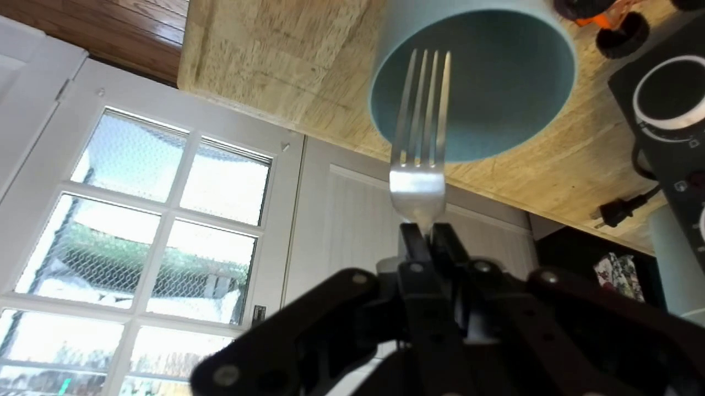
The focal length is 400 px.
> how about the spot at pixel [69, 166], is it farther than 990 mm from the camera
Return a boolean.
true
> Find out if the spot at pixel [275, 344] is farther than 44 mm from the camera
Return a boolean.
true
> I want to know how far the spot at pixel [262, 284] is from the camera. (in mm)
The z-distance from the camera to the spot at pixel [262, 284] is 1388 mm.
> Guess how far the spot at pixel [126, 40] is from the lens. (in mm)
Measured from the camera, the spot at pixel [126, 40] is 1437 mm away.
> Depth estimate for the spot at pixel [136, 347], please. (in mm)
Looking through the camera, the spot at pixel [136, 347] is about 1185 mm away.
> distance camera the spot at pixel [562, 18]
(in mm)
The estimated depth of the spot at pixel [562, 18] from the camera is 287 mm.
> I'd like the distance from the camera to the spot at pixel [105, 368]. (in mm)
The distance from the camera to the spot at pixel [105, 368] comes out to 1140 mm.
